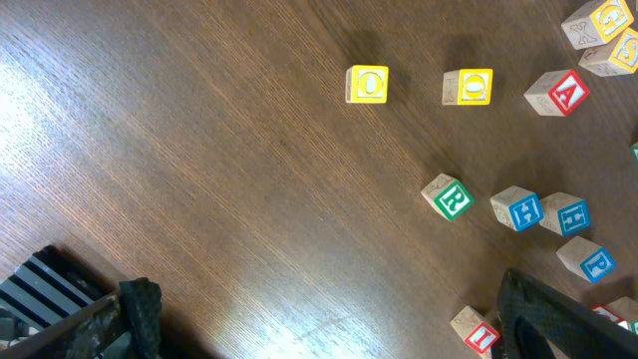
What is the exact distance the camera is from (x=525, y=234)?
1.151 ft

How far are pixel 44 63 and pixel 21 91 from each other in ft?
0.105

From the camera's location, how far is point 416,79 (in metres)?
0.303

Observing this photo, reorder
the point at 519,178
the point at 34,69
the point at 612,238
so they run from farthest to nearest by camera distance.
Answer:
1. the point at 612,238
2. the point at 519,178
3. the point at 34,69

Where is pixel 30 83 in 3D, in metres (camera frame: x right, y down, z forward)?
(-0.248, -0.083, 0.275)

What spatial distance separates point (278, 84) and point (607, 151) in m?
0.348

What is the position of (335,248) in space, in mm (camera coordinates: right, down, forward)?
(16, 71, 335)

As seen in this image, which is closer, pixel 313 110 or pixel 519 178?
pixel 313 110

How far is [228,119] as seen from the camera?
296 mm

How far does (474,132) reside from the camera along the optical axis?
32.0cm

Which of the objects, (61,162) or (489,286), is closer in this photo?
(61,162)

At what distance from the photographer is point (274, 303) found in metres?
0.342

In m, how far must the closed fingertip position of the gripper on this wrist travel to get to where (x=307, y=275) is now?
0.252

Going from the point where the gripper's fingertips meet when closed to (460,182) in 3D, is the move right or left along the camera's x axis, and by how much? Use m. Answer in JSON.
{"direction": "right", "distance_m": 0.131}

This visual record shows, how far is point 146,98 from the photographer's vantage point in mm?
286

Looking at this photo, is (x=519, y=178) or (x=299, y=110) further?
(x=519, y=178)

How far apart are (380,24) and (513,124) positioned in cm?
16.6

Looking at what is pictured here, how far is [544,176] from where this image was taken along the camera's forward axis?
337 millimetres

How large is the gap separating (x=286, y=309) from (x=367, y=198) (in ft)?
0.482

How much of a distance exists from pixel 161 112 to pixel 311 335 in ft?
0.904

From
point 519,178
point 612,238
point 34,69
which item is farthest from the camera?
point 612,238

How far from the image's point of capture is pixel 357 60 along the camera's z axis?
11.61 inches

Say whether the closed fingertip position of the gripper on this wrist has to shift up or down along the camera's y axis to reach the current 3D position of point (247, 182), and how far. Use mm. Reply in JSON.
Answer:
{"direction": "up", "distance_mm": 31}

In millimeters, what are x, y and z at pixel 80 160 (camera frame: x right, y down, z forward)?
(-218, -18, 292)

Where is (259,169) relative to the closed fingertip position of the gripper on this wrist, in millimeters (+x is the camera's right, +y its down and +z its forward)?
(-56, -44, 214)

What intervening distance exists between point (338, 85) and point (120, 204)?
0.234 meters

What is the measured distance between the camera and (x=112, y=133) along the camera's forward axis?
290 millimetres
